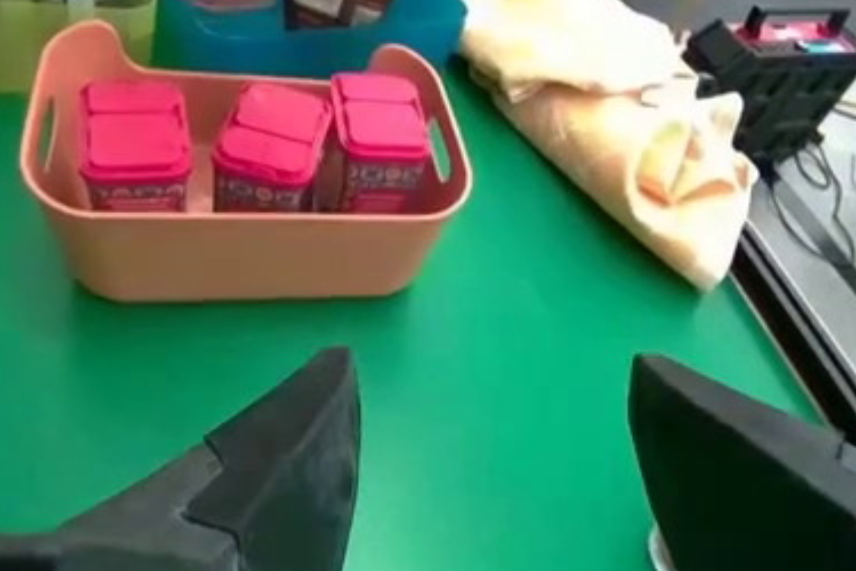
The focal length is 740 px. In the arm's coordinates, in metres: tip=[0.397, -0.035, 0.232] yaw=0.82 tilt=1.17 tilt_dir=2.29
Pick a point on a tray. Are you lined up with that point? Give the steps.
Tray: at (243, 224)
Spot straight below the gripper: below the picture
Gap right in the picture ≈ -0.067 m
Gap up in the picture ≈ 0.183 m
Picture right, in the arm's axes = (cos(yaw), sin(yaw)) = (cos(0.82), sin(0.82)) = (0.682, 0.731)
Picture up, in the arm's axes = (-sin(yaw), cos(yaw)) = (-0.731, 0.682)
Move = gap right · picture right + gap up · picture up = -0.067 · (0.682, 0.731) + 0.183 · (-0.731, 0.682) = (-0.179, 0.076) m
Target = tip + move = (0.397, -0.035) + (-0.179, 0.076) = (0.218, 0.041) m
Length of the move = √((-0.179)² + 0.076²) = 0.194 m
Lined up (within 0.02 m)? 0.194 ≥ 0.02, so no
